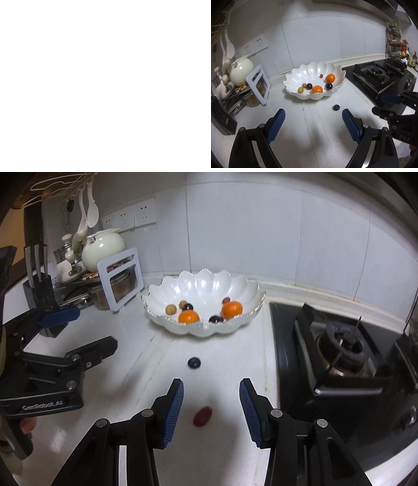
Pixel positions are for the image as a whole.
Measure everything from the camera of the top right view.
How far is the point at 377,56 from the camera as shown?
1.857ft

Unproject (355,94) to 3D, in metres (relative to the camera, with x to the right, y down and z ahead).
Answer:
(0.174, 0.029, 0.300)

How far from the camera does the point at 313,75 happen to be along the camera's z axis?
1.488 feet

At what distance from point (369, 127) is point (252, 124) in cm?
40.6

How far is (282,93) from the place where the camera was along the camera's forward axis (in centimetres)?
39.5

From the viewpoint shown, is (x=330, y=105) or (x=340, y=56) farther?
(x=340, y=56)

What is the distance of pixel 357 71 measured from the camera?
365 millimetres

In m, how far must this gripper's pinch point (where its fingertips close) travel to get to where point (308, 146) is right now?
0.14

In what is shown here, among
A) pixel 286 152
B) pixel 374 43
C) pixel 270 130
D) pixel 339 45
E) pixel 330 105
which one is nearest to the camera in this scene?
pixel 270 130

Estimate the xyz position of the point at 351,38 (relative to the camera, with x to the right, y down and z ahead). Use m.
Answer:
(0.276, -0.356, 0.444)

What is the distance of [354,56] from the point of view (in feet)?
1.75

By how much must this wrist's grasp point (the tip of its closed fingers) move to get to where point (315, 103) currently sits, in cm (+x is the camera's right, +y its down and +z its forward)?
(1.0, 2.7, 17.4)

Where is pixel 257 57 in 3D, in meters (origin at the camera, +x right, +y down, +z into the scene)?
(-0.334, -0.182, 0.366)

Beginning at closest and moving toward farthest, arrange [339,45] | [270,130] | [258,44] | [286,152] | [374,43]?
1. [270,130]
2. [286,152]
3. [258,44]
4. [339,45]
5. [374,43]

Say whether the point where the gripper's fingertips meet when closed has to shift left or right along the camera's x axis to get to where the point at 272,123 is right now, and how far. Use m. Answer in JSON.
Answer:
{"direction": "left", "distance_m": 0.047}

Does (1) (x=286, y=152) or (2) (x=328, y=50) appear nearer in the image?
(1) (x=286, y=152)

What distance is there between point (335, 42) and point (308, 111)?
0.45m

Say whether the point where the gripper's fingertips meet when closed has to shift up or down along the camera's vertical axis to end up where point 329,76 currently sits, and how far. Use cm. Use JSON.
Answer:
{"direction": "up", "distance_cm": 8.3}

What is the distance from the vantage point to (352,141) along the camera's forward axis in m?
0.16

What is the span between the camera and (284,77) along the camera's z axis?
0.48m

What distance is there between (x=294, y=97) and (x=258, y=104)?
217 mm

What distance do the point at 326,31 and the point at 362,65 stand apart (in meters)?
0.29

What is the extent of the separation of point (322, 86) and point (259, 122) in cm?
33.3

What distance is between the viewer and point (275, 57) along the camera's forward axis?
40.3 centimetres

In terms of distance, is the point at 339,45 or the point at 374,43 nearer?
the point at 339,45

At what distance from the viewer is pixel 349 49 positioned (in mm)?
497

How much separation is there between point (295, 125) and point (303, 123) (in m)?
0.03
